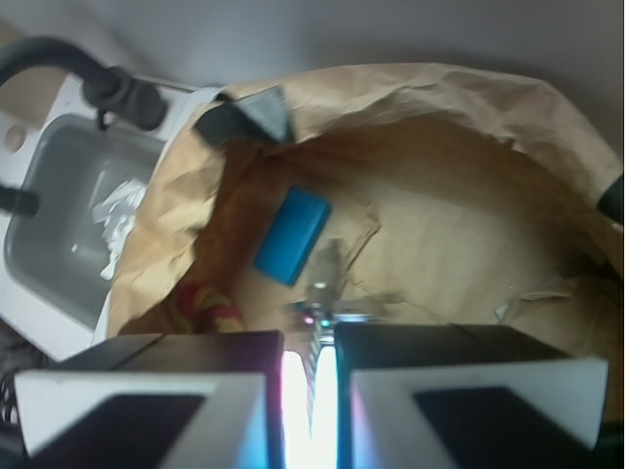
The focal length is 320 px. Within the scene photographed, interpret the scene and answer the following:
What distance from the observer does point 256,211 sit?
0.236m

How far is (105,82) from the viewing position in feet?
0.784

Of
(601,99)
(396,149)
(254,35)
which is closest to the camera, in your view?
(601,99)

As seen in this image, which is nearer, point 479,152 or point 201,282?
point 479,152

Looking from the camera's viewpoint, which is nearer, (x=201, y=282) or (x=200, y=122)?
(x=200, y=122)

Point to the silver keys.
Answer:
[321, 293]

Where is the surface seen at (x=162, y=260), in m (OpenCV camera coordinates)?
(-0.054, 0.009, 0.129)

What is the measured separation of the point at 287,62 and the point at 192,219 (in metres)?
0.116

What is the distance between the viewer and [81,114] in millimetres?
315

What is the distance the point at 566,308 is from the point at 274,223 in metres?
0.189

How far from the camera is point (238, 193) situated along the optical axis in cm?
23.7

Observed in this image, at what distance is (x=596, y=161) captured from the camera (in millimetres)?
102

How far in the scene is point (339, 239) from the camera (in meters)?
0.221

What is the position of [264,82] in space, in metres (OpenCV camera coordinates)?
(-0.013, -0.063, 0.129)

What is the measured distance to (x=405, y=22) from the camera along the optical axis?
0.410 ft

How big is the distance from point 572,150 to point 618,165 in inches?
0.62

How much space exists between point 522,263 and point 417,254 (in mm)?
65

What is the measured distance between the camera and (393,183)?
0.707 feet
